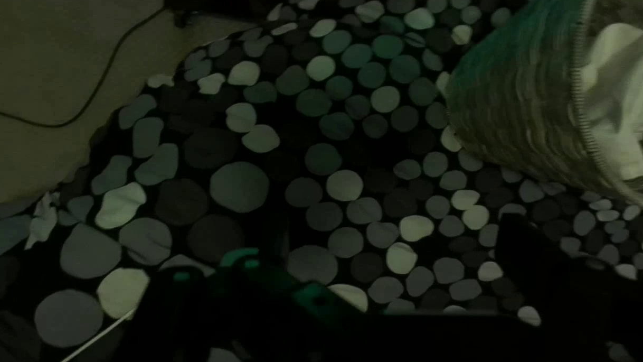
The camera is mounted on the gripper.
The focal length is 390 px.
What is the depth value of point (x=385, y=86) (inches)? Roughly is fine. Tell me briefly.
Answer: Point (x=385, y=86) sits 23 in from the camera.
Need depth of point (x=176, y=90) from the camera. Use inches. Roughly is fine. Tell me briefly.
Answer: Looking through the camera, point (x=176, y=90) is about 27 in away.
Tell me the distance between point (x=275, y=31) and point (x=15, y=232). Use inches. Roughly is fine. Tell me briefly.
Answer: Point (x=275, y=31) and point (x=15, y=232) are 23 in apart.
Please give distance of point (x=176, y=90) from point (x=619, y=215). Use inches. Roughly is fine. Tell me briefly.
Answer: The 3D distance between point (x=176, y=90) and point (x=619, y=215) comes to 32 in.
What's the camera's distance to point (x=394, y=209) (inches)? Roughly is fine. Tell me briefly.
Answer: The photo places point (x=394, y=209) at a depth of 24 in.
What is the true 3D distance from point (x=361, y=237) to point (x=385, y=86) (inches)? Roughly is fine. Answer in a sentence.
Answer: Point (x=385, y=86) lies at a distance from point (x=361, y=237) of about 9 in.
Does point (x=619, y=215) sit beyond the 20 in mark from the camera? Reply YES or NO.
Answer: YES
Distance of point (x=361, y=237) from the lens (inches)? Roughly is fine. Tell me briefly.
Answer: From the lens, point (x=361, y=237) is about 24 in away.
